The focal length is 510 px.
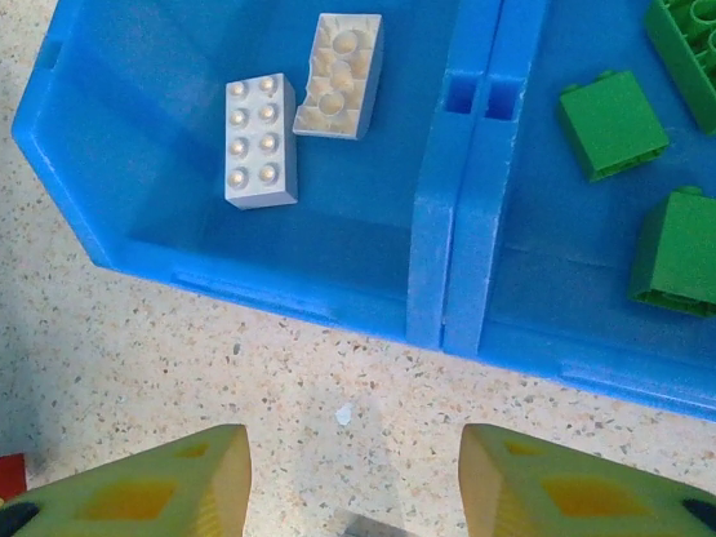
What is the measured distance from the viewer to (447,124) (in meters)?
0.134

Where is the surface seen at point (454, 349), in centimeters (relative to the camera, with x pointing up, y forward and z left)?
(-2.7, 17.3, -3.3)

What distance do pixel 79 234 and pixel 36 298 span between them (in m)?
0.118

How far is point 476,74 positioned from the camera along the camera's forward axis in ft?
0.442

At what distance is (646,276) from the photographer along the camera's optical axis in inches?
7.63

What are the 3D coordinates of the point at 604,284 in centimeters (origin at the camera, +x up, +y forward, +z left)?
(-0.7, 21.9, -10.6)

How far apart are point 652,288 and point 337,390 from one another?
0.139 metres

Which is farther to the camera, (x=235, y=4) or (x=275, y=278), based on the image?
(x=235, y=4)

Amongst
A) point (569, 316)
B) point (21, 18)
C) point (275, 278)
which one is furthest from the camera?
point (21, 18)

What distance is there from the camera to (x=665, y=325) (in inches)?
8.31

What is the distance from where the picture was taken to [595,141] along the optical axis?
21.6 cm

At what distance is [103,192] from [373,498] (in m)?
0.174

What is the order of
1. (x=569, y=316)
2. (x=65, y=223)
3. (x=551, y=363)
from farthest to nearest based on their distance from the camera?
(x=65, y=223)
(x=569, y=316)
(x=551, y=363)

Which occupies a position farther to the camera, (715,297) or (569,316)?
(569,316)

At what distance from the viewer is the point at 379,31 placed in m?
0.244

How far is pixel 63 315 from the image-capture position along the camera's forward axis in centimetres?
28.1

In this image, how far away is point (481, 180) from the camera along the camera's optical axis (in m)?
0.128

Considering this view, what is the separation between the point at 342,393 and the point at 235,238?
3.81 inches

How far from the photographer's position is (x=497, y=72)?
5.26 inches

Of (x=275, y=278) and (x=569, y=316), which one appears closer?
(x=275, y=278)

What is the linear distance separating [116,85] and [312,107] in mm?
88

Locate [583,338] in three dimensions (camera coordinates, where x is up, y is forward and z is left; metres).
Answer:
(-0.030, 0.217, -0.096)

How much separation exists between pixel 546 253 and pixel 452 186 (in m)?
0.115
